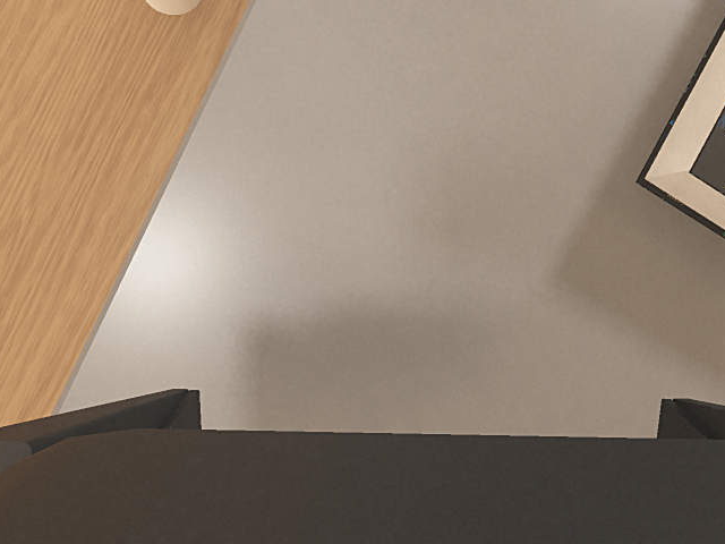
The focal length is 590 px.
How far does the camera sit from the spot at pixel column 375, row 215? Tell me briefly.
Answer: That's 6 inches.
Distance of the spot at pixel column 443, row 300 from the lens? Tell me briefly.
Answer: Roughly 7 inches from the viewpoint.
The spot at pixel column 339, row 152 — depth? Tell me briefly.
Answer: I'd estimate 6 inches.
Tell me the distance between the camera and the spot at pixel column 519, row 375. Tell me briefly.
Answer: It's roughly 7 inches from the lens.
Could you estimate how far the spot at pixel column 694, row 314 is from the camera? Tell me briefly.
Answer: Roughly 7 inches.
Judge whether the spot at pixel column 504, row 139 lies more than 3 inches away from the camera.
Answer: Yes
